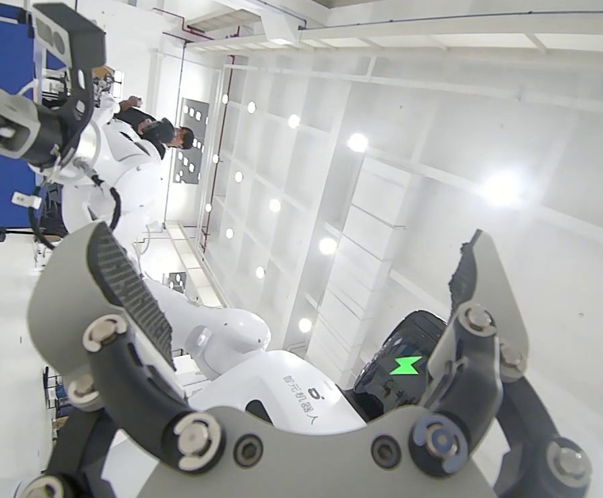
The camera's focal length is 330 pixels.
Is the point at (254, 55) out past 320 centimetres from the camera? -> Yes.
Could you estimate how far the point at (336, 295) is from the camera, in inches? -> 251.8 inches.
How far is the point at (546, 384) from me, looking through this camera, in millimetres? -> Roughly 3665 millimetres from the viewpoint.
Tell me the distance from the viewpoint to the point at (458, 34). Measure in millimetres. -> Looks like 3818 millimetres.
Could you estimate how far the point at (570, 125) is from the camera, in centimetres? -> Around 347.5 centimetres.
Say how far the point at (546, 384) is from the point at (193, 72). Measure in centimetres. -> Close to 949.0 centimetres.
